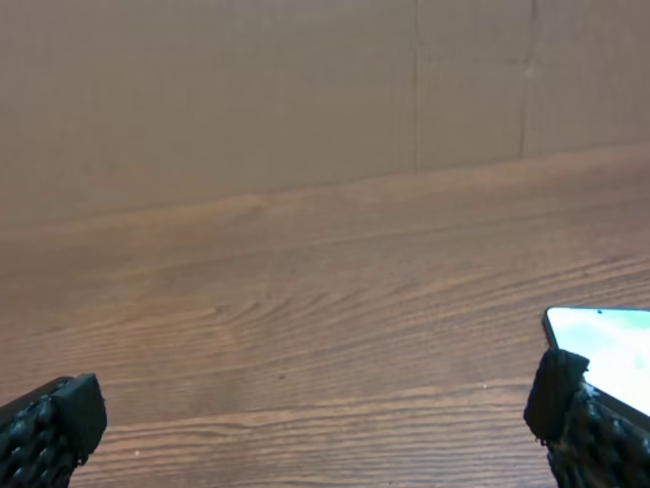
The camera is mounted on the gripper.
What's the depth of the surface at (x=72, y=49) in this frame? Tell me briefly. The z-distance from the camera to the surface at (x=72, y=49) is 50.7cm.
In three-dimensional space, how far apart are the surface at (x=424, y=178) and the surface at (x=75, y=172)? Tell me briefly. A string stretched from the surface at (x=424, y=178) to the surface at (x=75, y=172) would measure 47.2cm.
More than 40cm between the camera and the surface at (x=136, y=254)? Yes
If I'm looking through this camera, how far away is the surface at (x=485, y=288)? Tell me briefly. The depth of the surface at (x=485, y=288) is 38.4cm.
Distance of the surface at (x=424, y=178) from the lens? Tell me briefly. The surface at (x=424, y=178) appears at a camera distance of 59.3cm.
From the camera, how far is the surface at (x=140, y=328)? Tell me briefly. Relative to the camera, the surface at (x=140, y=328) sits at a depth of 38.5cm.
